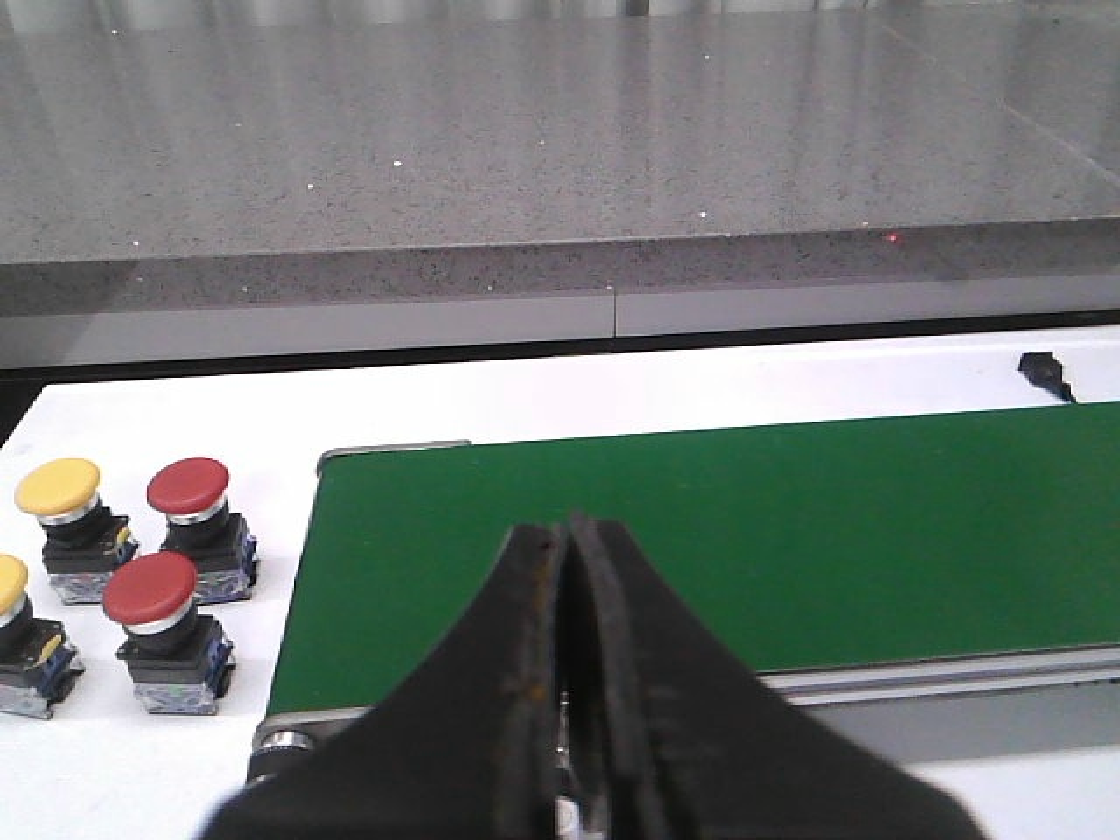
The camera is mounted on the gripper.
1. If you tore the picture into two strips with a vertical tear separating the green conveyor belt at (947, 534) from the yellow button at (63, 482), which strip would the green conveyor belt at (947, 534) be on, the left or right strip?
right
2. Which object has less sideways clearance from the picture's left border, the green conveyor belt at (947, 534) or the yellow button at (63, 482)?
the yellow button
